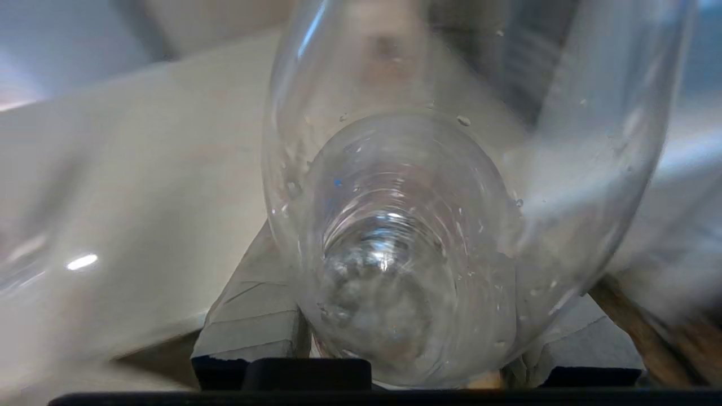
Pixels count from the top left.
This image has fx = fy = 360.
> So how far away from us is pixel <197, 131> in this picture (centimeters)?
About 62.3 cm
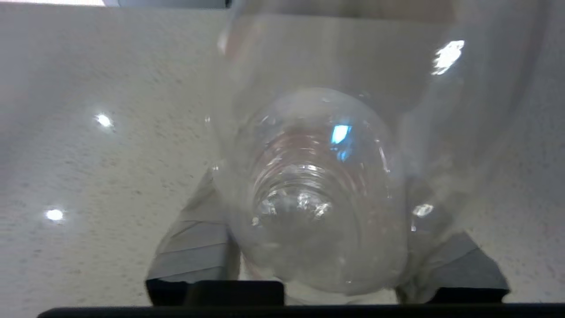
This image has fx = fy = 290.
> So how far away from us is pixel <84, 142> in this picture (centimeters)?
About 24.4 cm
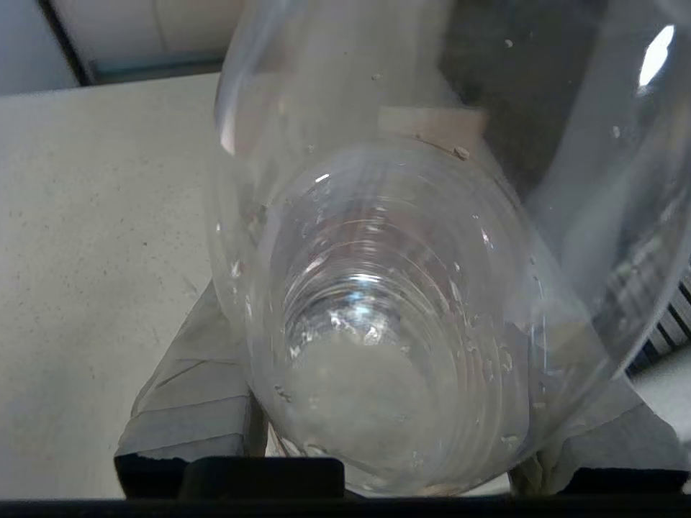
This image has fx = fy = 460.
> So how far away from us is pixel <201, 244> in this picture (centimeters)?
About 50.7 cm
